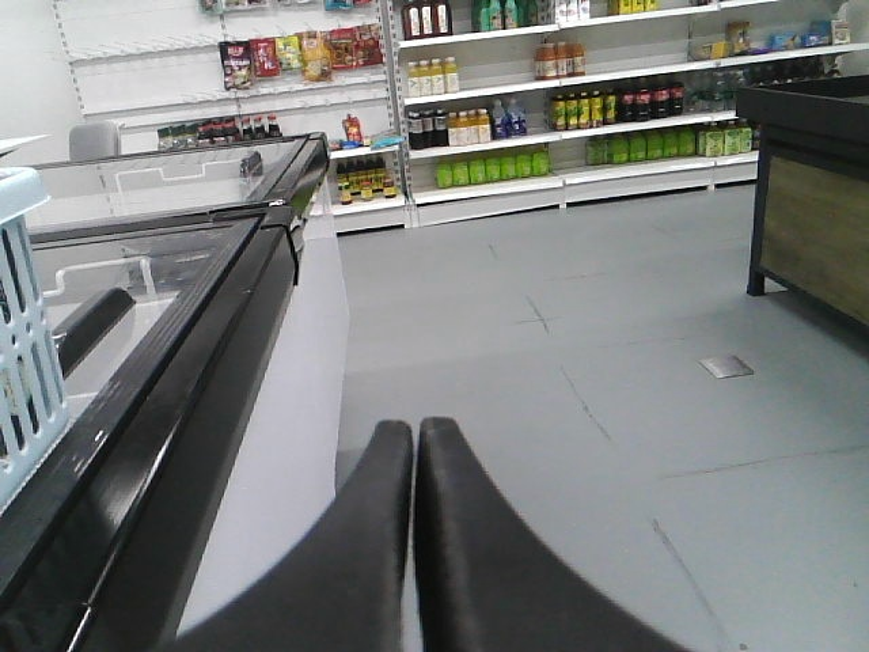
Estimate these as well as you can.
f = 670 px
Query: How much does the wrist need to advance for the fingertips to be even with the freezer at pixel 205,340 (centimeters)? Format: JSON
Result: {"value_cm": 38.0}
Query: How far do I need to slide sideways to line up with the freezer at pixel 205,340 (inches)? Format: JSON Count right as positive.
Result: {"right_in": -6.3}
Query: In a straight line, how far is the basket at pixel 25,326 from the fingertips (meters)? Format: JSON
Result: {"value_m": 0.324}
